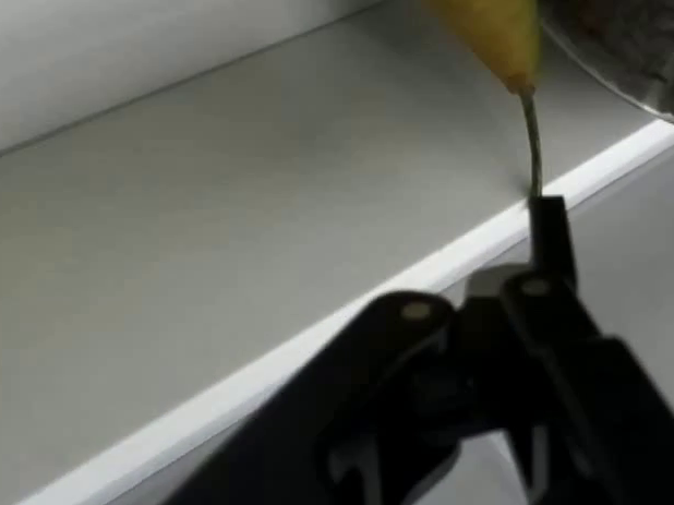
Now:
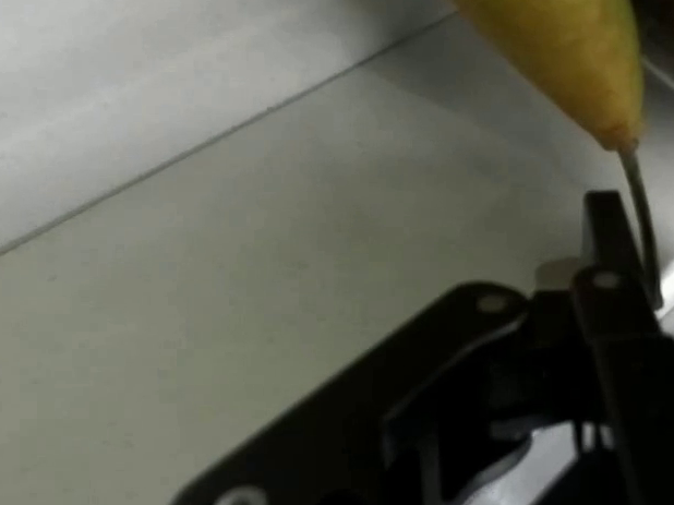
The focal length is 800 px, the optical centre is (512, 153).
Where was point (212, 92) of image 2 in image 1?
[228, 26]
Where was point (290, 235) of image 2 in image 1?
[276, 134]
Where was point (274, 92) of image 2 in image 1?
[274, 32]
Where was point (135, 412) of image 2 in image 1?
[157, 238]
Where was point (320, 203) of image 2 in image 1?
[300, 115]
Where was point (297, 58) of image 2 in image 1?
[293, 8]
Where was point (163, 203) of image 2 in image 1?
[185, 104]
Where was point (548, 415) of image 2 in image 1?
on the gripper
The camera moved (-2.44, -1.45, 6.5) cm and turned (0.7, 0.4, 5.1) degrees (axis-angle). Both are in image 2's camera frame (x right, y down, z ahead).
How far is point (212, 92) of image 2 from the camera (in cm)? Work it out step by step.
Match in image 1: (228, 26)
Lens distortion: small
Without the rotation = (228, 26) rotated by (-0.7, -0.4, -5.1) degrees = (212, 62)
Shift in y = 62 − 92 = -30 px
Pixels from centre = 62 − 153 = -91 px
Depth = (focal length × move down − pixels from centre × move ahead) ÷ shift = (800 × (-1.45) − (-91) × 6.5) ÷ (-30) = (-1160 − (-591.5)) ÷ (-30) = -568.5 ÷ (-30) = 18.9 cm
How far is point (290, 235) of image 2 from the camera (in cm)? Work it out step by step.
Match in image 1: (276, 134)
Lens distortion: small
Without the rotation = (276, 134) rotated by (-0.7, -0.4, -5.1) degrees = (270, 165)
Shift in y = 165 − 235 = -70 px
Pixels from centre = 165 − 153 = 12 px
Depth = (focal length × move down − pixels from centre × move ahead) ÷ shift = (800 × (-1.45) − 12 × 6.5) ÷ (-70) = (-1160 − 78) ÷ (-70) = -1238 ÷ (-70) = 17.7 cm
